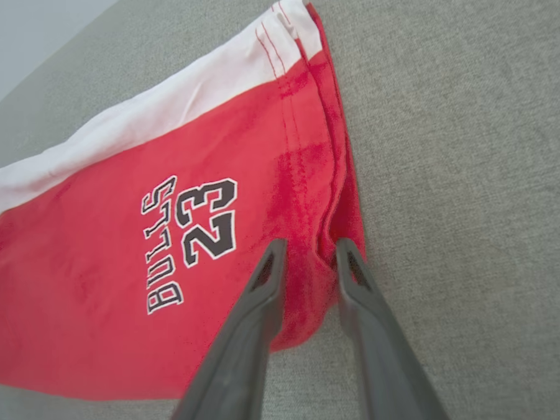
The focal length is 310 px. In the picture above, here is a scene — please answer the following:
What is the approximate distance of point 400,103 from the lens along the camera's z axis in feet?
0.406

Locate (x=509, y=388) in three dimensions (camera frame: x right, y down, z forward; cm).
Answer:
(7.3, 5.7, 8.6)

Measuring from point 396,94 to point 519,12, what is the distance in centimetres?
5.7

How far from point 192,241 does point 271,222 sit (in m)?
0.037

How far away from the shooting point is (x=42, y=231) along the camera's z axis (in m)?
0.198

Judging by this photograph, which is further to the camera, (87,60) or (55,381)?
(87,60)

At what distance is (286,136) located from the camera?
0.423 ft

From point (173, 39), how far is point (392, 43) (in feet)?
0.537

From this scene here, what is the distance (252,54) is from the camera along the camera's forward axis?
0.482 ft

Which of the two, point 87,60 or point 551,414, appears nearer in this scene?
point 551,414

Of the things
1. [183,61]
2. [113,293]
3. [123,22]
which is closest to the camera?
[113,293]

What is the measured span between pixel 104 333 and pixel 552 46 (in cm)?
22.6

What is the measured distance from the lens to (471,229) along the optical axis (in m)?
0.101

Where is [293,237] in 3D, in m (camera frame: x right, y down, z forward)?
(0.005, 0.010, 0.116)

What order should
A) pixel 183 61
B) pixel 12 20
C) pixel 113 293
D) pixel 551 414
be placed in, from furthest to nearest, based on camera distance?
pixel 12 20
pixel 183 61
pixel 113 293
pixel 551 414

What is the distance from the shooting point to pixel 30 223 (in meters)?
0.207

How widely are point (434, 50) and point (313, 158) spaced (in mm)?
70

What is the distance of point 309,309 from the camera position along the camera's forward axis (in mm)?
109

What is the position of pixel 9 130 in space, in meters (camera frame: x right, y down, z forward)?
(-0.292, -0.086, 0.357)

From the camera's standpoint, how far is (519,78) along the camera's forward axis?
0.337 feet

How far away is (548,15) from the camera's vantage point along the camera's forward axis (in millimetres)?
102

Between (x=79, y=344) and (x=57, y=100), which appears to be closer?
(x=79, y=344)

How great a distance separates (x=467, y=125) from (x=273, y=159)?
77 mm
